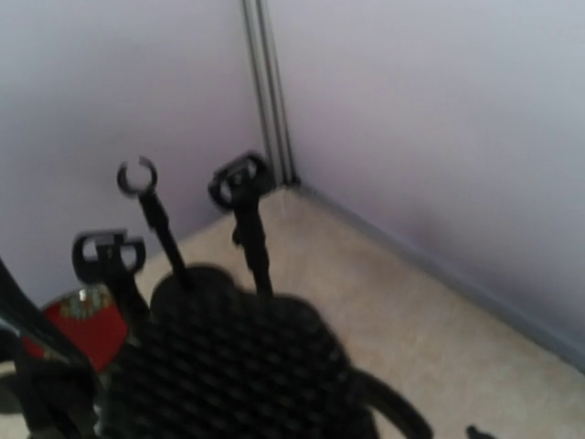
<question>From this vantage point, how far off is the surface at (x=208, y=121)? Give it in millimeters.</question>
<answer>That's 695 millimeters.</answer>
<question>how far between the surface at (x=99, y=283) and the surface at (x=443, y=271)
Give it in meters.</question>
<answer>Approximately 0.440 meters.</answer>
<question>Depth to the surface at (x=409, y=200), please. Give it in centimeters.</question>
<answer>The camera is 60.0 centimeters from the surface at (x=409, y=200).</answer>
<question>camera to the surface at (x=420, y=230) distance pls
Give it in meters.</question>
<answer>It's 0.612 meters away.</answer>
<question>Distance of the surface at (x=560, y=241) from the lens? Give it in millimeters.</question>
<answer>The surface at (x=560, y=241) sits about 435 millimeters away.</answer>
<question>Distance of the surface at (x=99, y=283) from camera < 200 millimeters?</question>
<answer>No.</answer>
